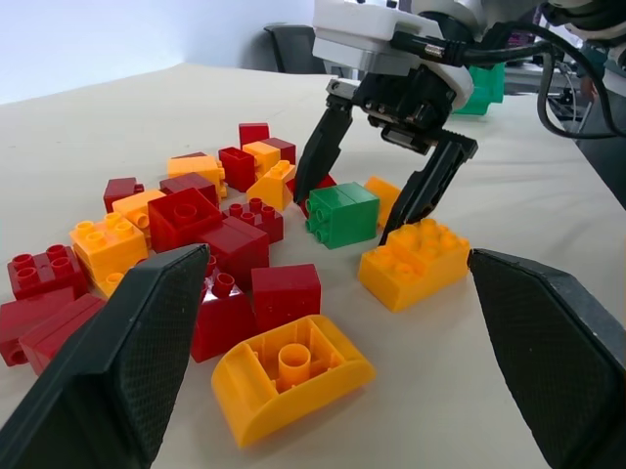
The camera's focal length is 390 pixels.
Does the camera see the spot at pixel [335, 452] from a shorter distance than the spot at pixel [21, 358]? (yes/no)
yes

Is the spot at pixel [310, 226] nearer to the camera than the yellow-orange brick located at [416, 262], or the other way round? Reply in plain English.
Depth-wise, of the yellow-orange brick located at [416, 262] and the spot at pixel [310, 226], the nearer is the yellow-orange brick located at [416, 262].

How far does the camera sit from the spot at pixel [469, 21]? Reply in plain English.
The photo places the spot at pixel [469, 21] at a depth of 22.1 cm.

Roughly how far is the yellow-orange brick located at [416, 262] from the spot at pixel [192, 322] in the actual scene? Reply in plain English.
The distance from the yellow-orange brick located at [416, 262] to the spot at pixel [192, 322] is 14.5 cm.

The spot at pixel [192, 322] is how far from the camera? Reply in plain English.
The spot at pixel [192, 322] appears at a camera distance of 9.0 cm.

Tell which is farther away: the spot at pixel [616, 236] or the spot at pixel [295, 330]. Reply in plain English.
When the spot at pixel [616, 236] and the spot at pixel [295, 330] are compared by camera distance, the farther is the spot at pixel [616, 236].

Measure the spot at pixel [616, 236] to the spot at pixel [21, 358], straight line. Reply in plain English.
Measured in 3D, the distance from the spot at pixel [616, 236] to the spot at pixel [21, 358] is 38.9 cm.

